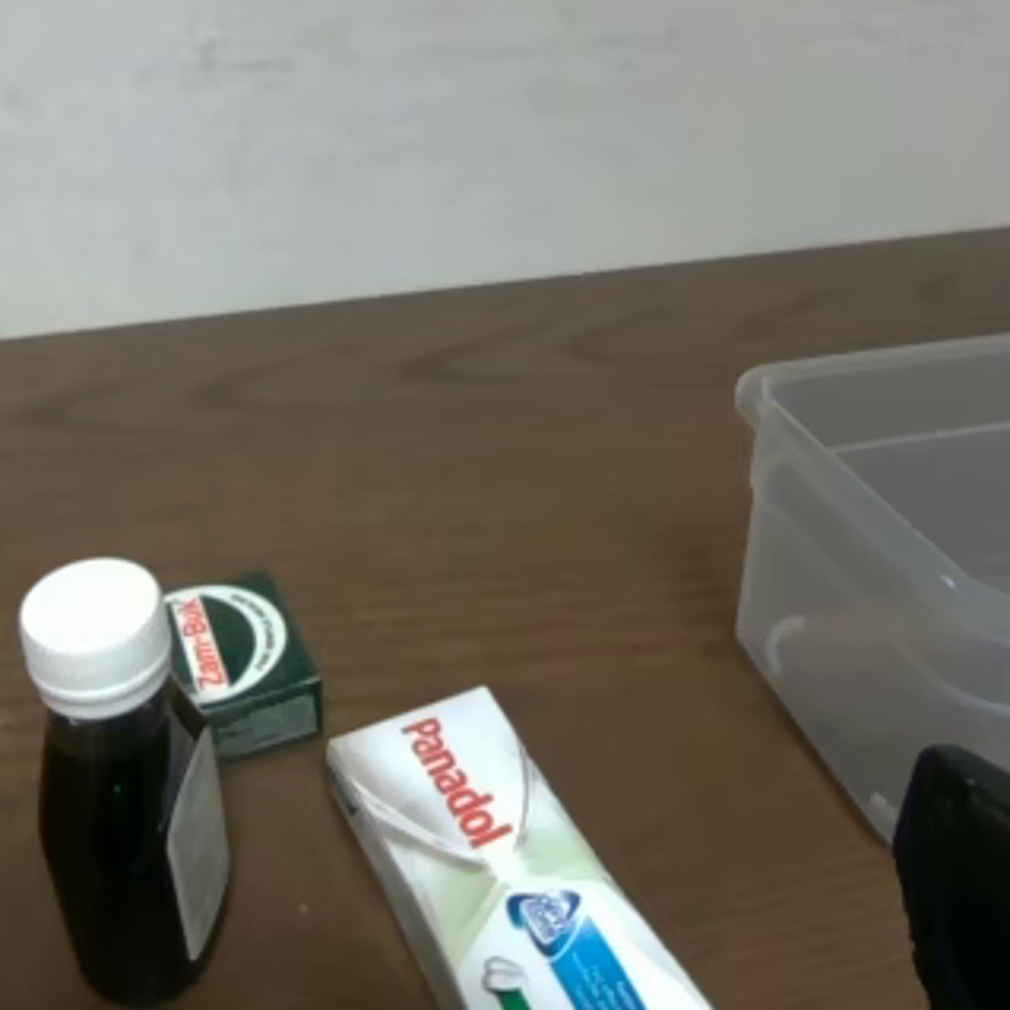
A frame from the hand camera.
Question: How wide does the hand have to open to take the white cap? Answer in centimeters. A rough figure will do. Format: JSON
Answer: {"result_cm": 3}

Question: Give the depth of the small green box at (248,679) relative to the camera. Answer in centimeters. A rough figure will do. Format: JSON
Answer: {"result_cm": 31}

